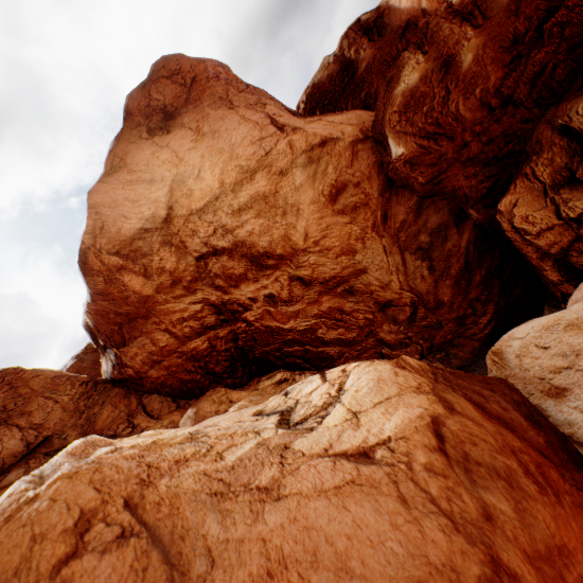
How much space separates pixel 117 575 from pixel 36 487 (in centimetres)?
209

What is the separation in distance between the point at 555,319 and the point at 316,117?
56.0 ft

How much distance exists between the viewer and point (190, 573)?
4.01 meters

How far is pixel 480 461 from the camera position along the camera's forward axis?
5109mm

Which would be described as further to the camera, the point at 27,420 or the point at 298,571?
the point at 27,420

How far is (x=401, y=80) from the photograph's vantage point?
14.1m

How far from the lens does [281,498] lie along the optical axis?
4.61 m

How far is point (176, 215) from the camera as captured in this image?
1541 centimetres

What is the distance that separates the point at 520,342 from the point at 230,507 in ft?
21.8

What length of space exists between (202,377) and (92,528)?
16845mm

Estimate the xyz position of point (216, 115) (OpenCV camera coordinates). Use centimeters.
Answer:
(-389, -922, 1801)

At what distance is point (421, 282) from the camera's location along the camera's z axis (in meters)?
15.7

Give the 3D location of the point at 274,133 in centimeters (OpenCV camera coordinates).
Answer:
(-85, -783, 1699)

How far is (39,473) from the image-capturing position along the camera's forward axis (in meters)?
5.43

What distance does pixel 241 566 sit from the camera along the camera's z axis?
3.94m

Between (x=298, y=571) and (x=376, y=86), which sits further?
(x=376, y=86)

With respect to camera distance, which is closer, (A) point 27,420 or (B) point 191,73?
(A) point 27,420

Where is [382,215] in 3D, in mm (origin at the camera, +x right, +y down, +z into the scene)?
(4245, -3533, 15888)

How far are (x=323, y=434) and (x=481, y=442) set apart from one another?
8.44ft

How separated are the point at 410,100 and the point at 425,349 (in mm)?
11825

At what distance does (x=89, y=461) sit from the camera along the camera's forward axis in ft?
17.4

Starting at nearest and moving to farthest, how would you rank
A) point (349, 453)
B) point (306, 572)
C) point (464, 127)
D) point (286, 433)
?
point (306, 572)
point (349, 453)
point (286, 433)
point (464, 127)

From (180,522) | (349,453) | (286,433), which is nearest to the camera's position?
(180,522)
